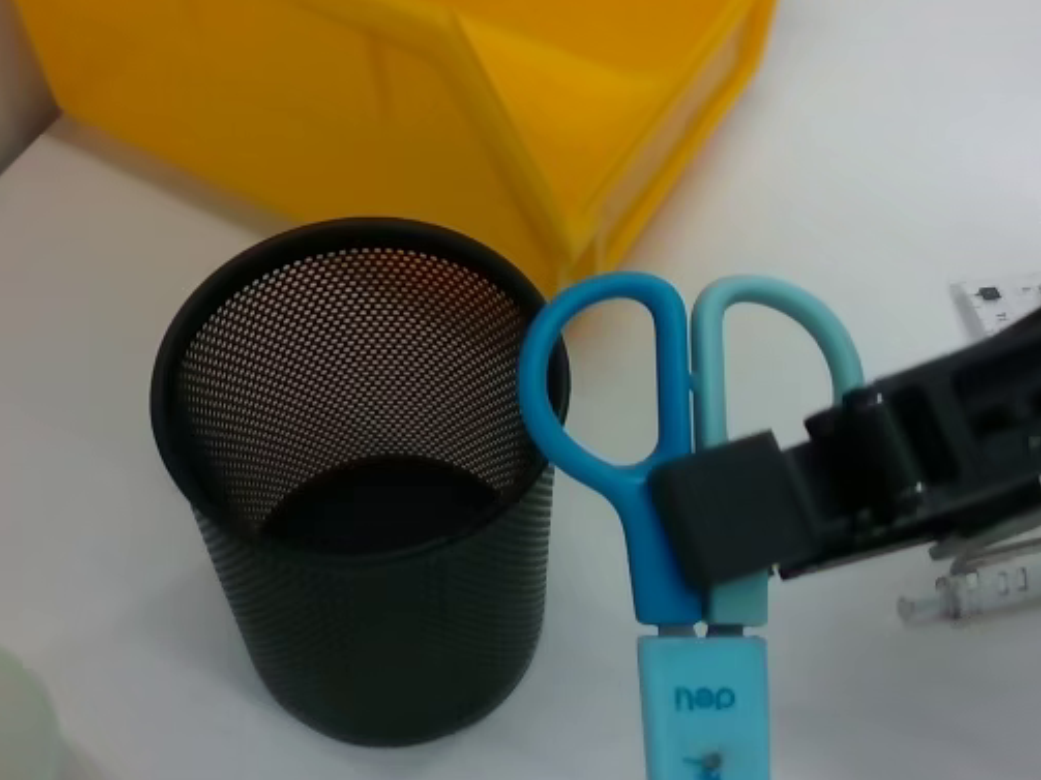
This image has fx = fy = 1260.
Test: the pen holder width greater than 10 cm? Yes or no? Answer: No.
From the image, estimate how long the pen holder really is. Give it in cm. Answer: 12.4 cm.
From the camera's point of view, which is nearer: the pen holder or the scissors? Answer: The scissors.
